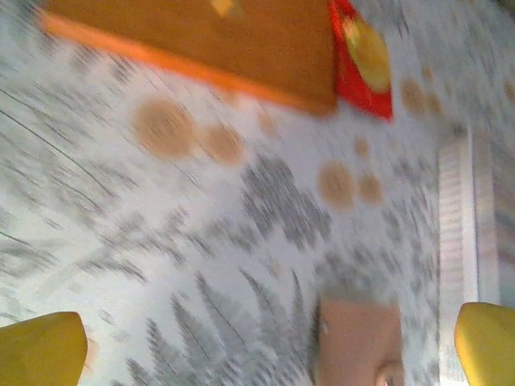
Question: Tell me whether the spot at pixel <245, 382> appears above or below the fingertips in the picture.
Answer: below

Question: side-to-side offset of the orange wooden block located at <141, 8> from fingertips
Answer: 3 inches left

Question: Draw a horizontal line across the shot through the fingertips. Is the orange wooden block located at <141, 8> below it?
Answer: no

